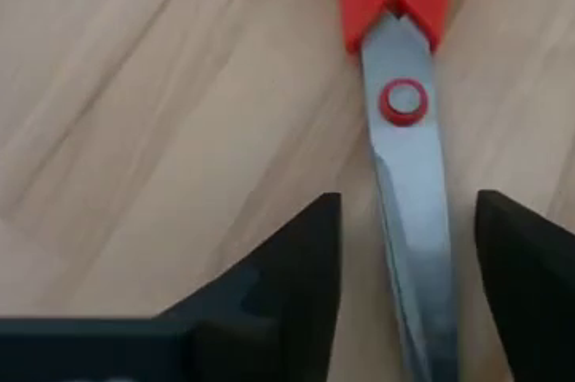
what's the in-plane offset to the scissors at <392, 16> from the tool tip's line
(in mm) Answer: Left 2 mm, up 36 mm
How far forward of the tool tip is the scissors at <392, 16>, along the tool axis? (in mm) Answer: Approx. 30 mm
